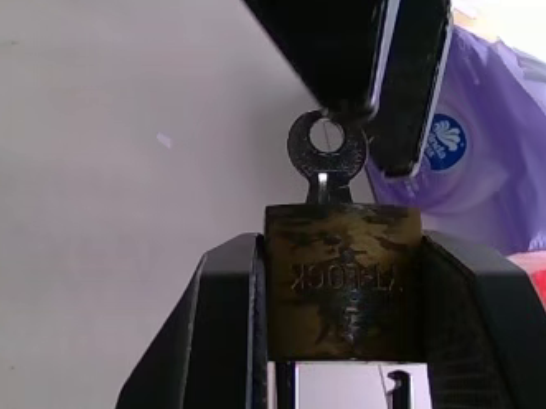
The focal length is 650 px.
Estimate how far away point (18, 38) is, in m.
0.221
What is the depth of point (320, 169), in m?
0.109
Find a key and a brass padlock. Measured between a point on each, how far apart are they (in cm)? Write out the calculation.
Key: pixel (322, 157), depth ≈ 11.0 cm
Brass padlock: pixel (342, 302), depth ≈ 9.4 cm
Gap across the image ≈ 2.2 cm
Depth gap = 11.0 − 9.4 = 1.6 cm
Straight-line distance = √(gap across the image² + depth gap²) = √(2.2² + 1.6²) = 2.7 cm
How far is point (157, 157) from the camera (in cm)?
24.3
